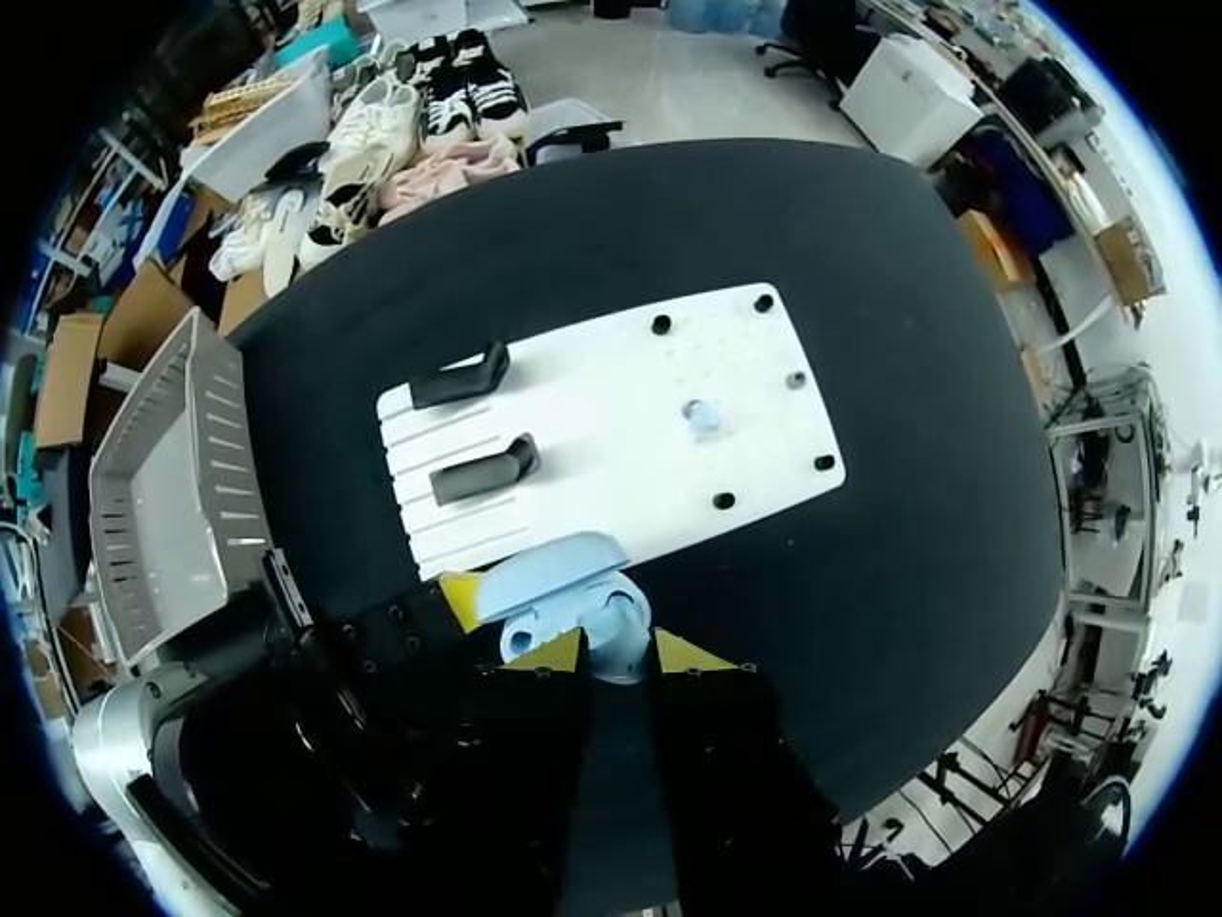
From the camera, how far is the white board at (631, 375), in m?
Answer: 0.252 meters
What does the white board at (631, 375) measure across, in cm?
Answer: 15.9 centimeters
